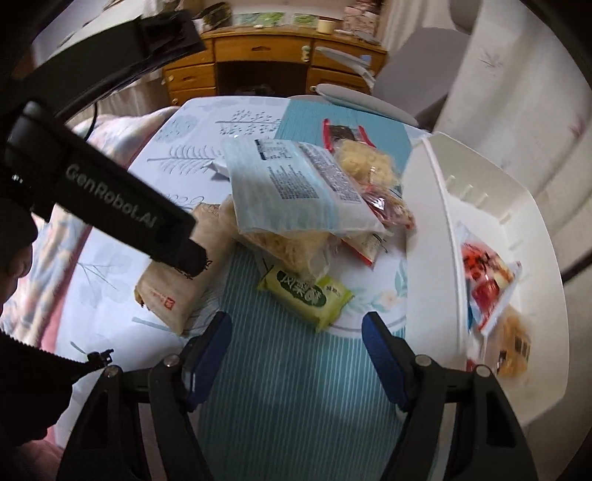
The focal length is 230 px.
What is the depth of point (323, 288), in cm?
18.2
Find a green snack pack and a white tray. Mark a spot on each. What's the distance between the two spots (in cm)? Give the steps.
Green snack pack: pixel (319, 303), depth ≈ 17.4 cm
White tray: pixel (451, 184), depth ≈ 26.3 cm
Gap across the image ≈ 25.0 cm
Depth gap = 26.3 - 17.4 = 8.9 cm
Distance = √(gap across the image² + depth gap²) = √(25.0² + 8.9²) = 26.5 cm
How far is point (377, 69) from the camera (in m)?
0.746
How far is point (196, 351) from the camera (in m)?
0.078
